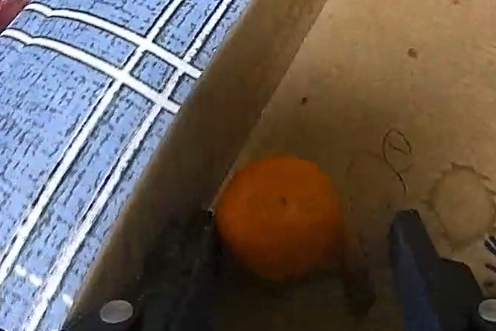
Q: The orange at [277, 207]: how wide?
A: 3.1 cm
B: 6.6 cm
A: A
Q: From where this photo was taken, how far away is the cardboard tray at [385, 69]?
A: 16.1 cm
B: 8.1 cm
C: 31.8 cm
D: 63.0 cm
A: A
